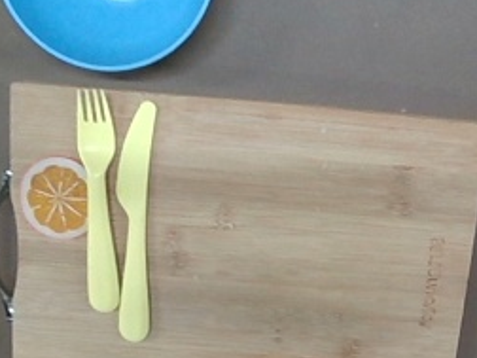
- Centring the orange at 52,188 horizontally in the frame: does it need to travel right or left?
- right
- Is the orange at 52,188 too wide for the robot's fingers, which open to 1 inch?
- yes
